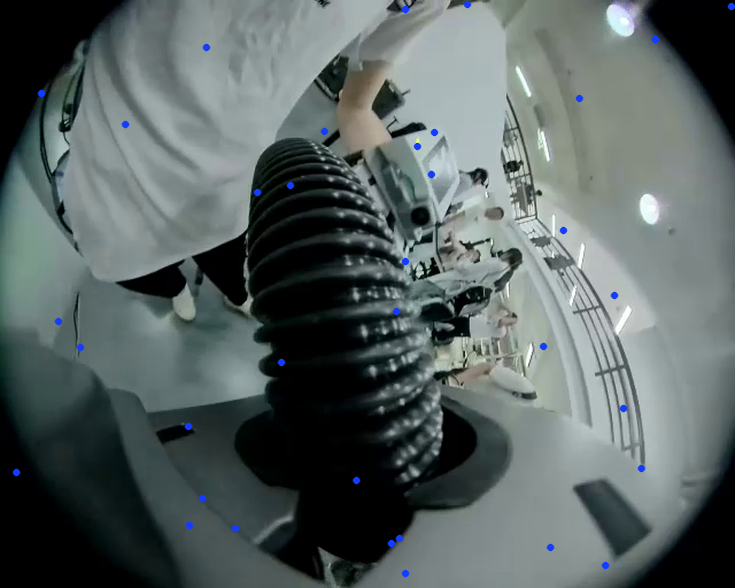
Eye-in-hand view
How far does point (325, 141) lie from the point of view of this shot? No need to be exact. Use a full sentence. The picture puts point (325, 141) at a depth of 1.5 m.
